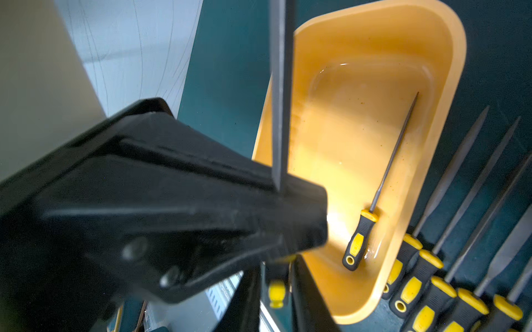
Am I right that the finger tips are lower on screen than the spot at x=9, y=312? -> No.
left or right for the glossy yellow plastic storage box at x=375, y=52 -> Right.
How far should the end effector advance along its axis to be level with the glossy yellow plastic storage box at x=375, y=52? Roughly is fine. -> ~6 in.
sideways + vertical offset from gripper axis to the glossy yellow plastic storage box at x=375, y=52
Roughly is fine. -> Right by 4 in, then up by 4 in.
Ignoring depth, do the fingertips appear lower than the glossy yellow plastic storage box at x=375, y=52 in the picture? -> Yes.
